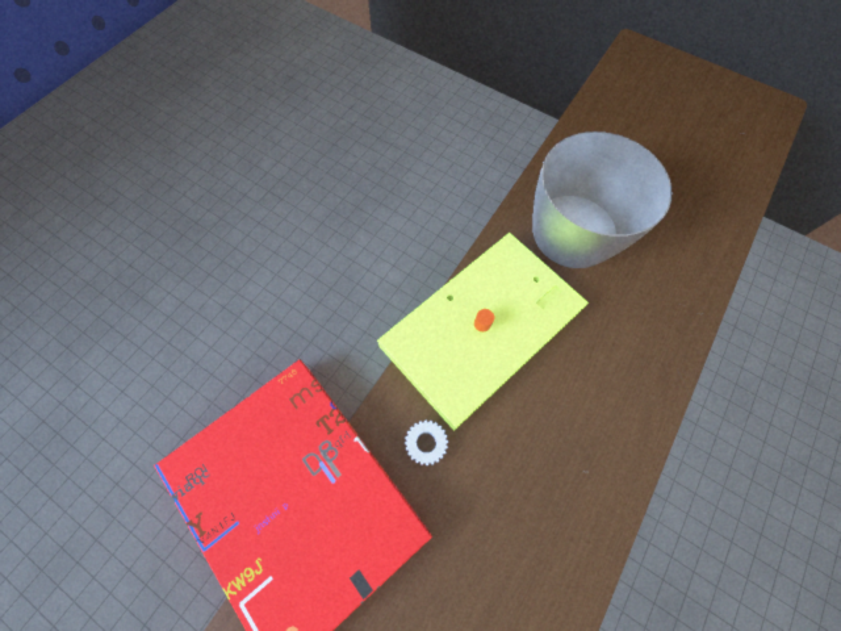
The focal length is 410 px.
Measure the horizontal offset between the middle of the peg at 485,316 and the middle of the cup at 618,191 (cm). 12.8
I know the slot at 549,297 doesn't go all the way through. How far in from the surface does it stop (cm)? 0.4
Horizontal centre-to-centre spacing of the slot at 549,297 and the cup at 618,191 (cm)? 7.8
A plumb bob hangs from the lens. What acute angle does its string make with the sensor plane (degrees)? 68
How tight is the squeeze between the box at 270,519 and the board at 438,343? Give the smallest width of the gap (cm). 5.3
